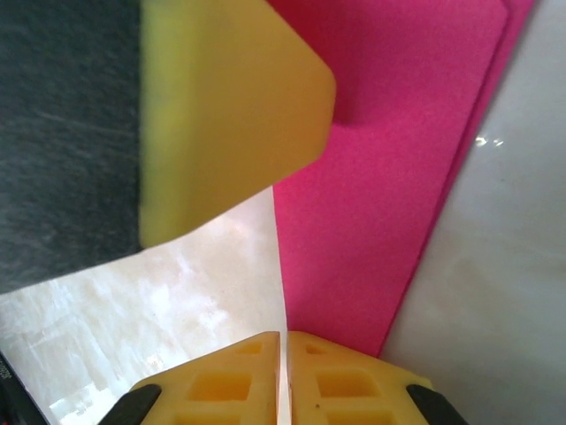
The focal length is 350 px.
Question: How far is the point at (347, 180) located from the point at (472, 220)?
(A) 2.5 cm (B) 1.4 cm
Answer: A

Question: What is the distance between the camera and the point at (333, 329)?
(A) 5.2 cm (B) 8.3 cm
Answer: B

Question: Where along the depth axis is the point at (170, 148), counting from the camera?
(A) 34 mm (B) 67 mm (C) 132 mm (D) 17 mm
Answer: A

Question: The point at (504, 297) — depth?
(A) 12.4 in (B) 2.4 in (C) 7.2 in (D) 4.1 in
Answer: B

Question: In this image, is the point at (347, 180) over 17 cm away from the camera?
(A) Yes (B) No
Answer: B

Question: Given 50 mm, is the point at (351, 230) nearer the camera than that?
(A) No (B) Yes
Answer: A

